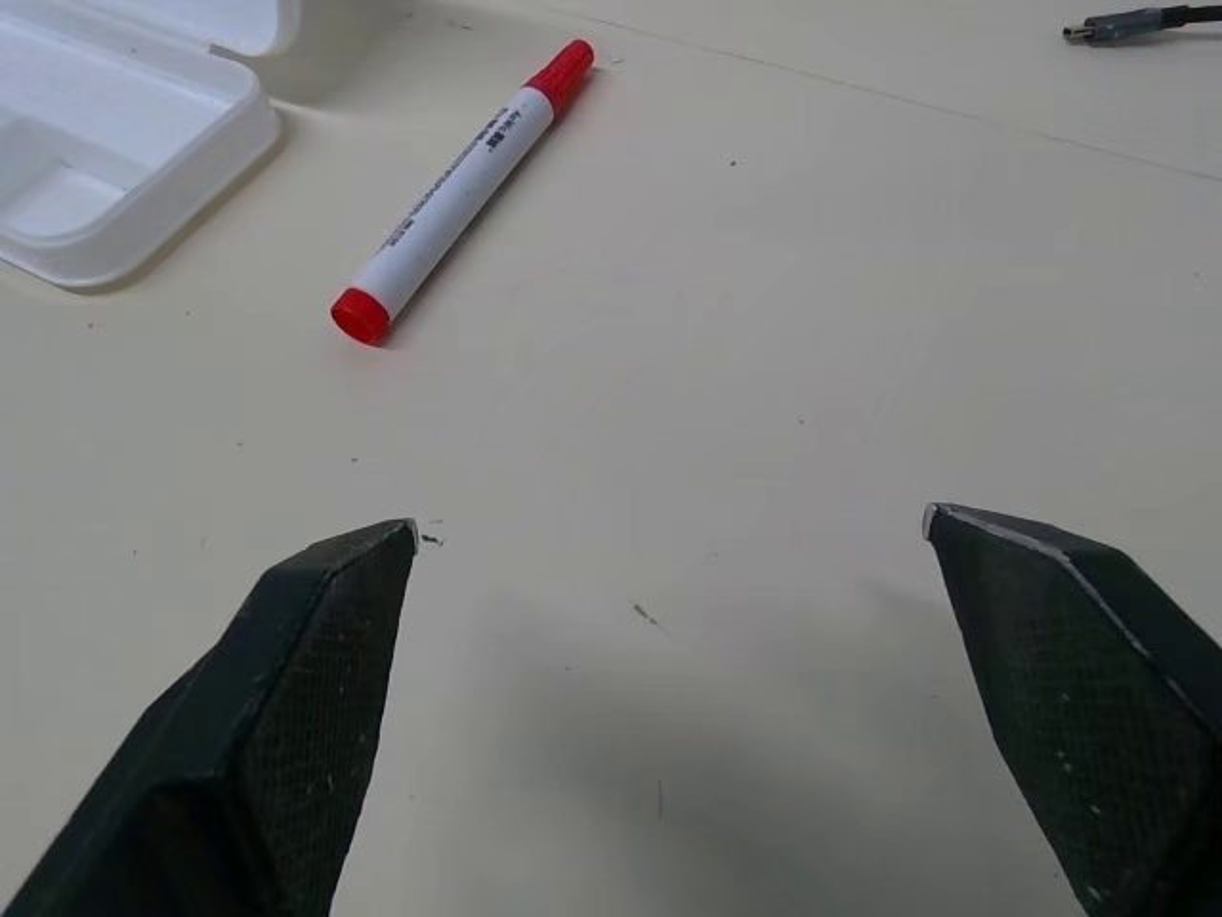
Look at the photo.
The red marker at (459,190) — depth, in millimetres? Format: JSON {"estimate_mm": 198}
